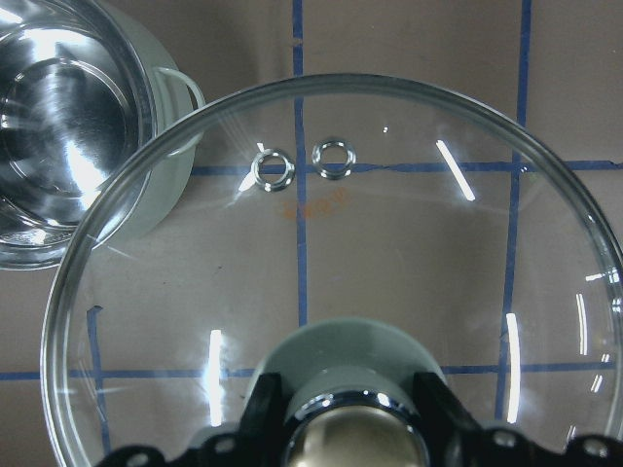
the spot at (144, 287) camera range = 50.7 centimeters
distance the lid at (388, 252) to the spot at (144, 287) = 27.4 centimeters
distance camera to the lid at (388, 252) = 48.6 centimeters
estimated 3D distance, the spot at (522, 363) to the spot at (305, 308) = 24.2 centimeters
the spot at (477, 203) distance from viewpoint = 47.1 centimeters
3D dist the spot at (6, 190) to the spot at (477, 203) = 46.9 centimeters
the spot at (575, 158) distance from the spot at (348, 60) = 26.8 centimeters
